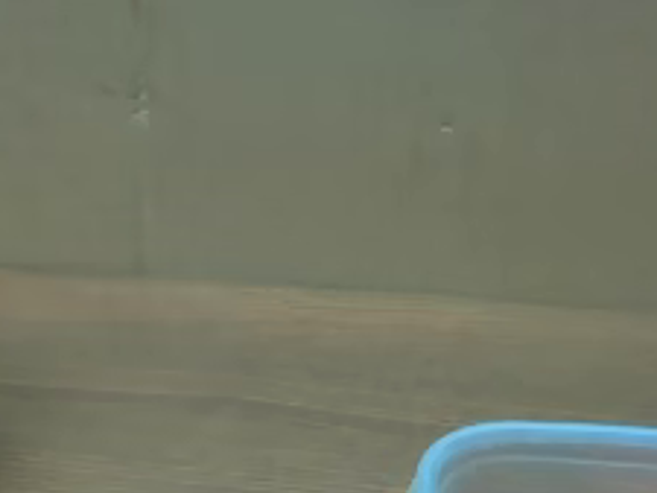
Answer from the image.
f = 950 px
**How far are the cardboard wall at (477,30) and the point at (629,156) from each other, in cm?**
11.9 centimetres

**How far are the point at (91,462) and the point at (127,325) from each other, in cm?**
14.7 centimetres

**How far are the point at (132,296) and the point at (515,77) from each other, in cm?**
27.3 centimetres

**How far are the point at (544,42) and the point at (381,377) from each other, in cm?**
21.7 centimetres

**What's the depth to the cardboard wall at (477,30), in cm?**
57.1 centimetres

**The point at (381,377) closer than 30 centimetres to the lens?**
no

